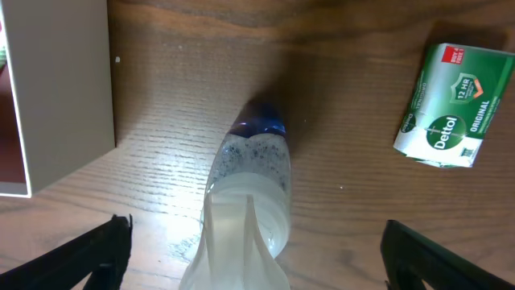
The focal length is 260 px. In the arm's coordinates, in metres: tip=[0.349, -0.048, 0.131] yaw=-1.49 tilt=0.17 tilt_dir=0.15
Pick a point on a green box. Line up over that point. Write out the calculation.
Green box: pixel (465, 73)
Spot straight below the gripper: (255, 215)
Error right in the image ≈ 0.147 m
Error up in the image ≈ 0.059 m
Image right, in the arm's axes = (cos(yaw), sin(yaw)) = (cos(-1.49), sin(-1.49)) = (0.081, -0.997)
Image up, in the arm's axes = (-sin(yaw), cos(yaw)) = (0.997, 0.081)
Move = error right × image right + error up × image up = 0.147 × (0.081, -0.997) + 0.059 × (0.997, 0.081) = (0.071, -0.142) m
New position = tip + move = (0.349, -0.048) + (0.071, -0.142) = (0.420, -0.190) m
Distance to move = √(0.071² + (-0.142)²) = 0.159 m
Already lined up (within 0.02 m)? 0.159 ≥ 0.02, so no
